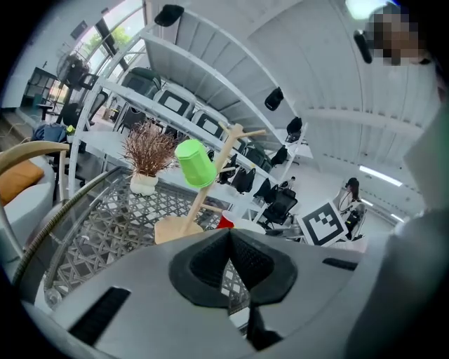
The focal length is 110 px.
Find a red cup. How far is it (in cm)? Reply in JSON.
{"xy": [226, 221], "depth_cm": 36.0}
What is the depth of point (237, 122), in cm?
124.5
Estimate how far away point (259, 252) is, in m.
0.065
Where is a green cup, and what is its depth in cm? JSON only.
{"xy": [198, 170], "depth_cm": 18.3}
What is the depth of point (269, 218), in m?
2.030
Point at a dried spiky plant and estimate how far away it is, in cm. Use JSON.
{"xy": [150, 150], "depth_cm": 26.8}
